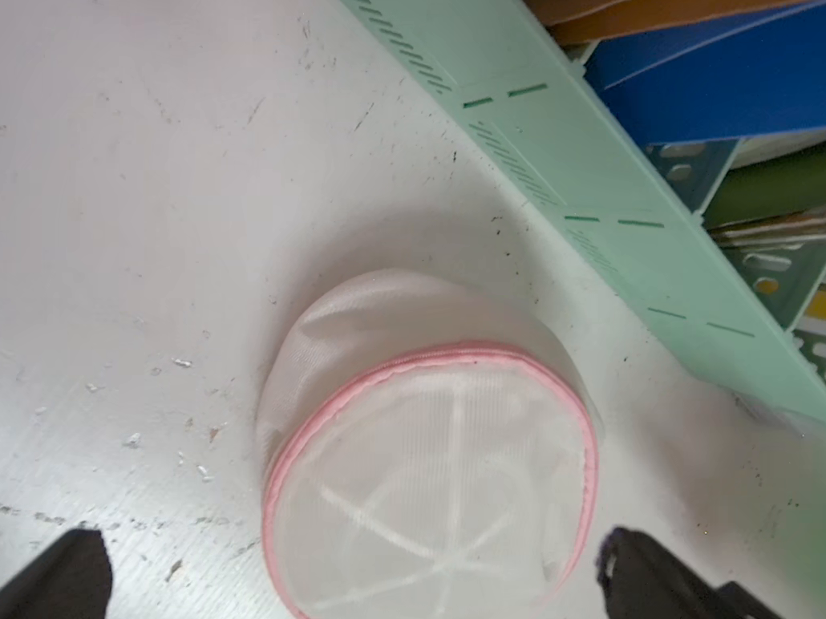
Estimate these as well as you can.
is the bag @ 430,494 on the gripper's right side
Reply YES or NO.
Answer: YES
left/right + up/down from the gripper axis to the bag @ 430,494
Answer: The in-plane displacement from the gripper axis to the bag @ 430,494 amounts to 32 millimetres to the right and 93 millimetres down.
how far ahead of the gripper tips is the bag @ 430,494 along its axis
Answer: To be level with the bag @ 430,494, the gripper must still advance 94 millimetres.
